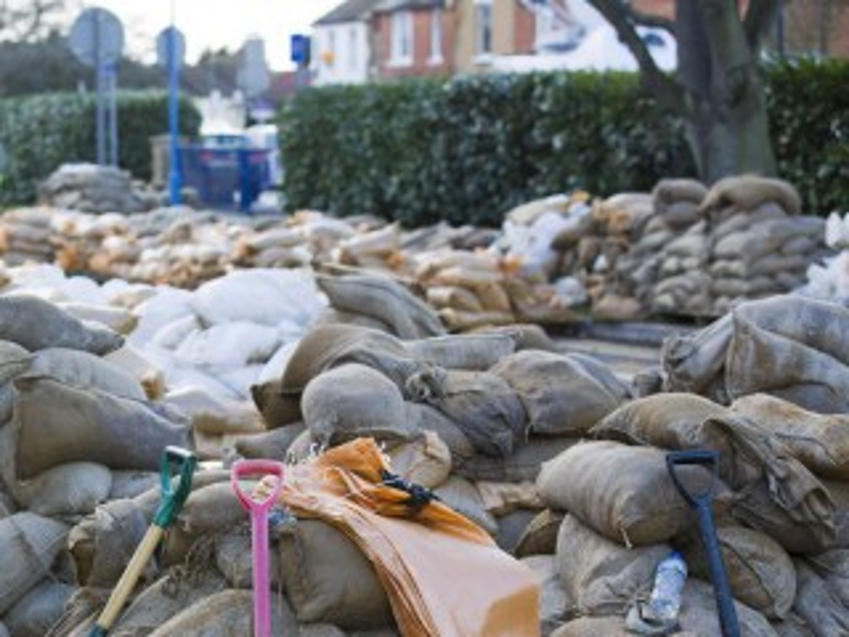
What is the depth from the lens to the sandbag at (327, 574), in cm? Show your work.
Edge pixels: (278, 536), (391, 624)
True size across the line of sight ≈ 35.8 cm
Size in pixels = sqrt((391 - 278)^2 + (624 - 536)^2) = 143 px
Focal length ≈ 2450 px
Depth = focal length * true size / size in pixels = 2450 * 35.8 / 143 = 613.4 cm
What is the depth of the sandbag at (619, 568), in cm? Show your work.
Edge pixels: (554, 557), (650, 588)
True size across the line of sight ≈ 26.3 cm
Size in pixels = sqrt((650 - 554)^2 + (588 - 557)^2) = 101 px
Depth = focal length * true size / size in pixels = 2450 * 26.3 / 101 = 638.0 cm
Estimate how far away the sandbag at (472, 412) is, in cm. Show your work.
Edge pixels: (421, 368), (521, 445)
True size across the line of sight ≈ 39.6 cm
Size in pixels = sqrt((521 - 421)^2 + (445 - 368)^2) = 126 px
Depth = focal length * true size / size in pixels = 2450 * 39.6 / 126 = 770.0 cm
